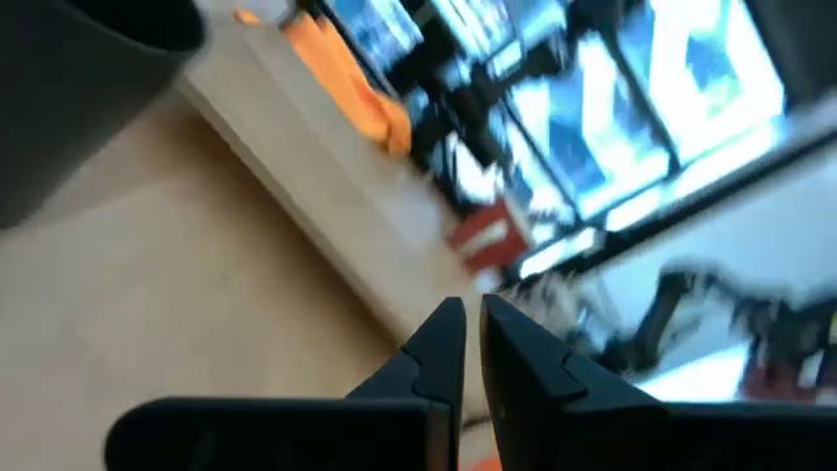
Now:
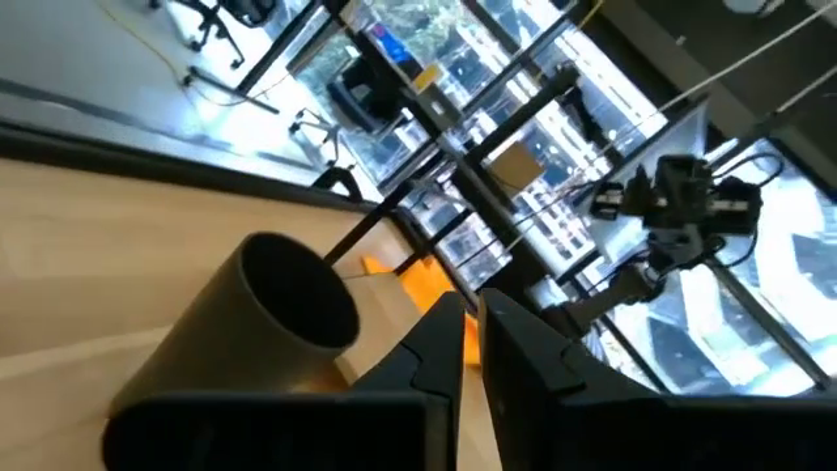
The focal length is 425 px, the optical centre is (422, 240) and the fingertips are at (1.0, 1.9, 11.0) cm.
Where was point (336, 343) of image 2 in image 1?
[172, 44]
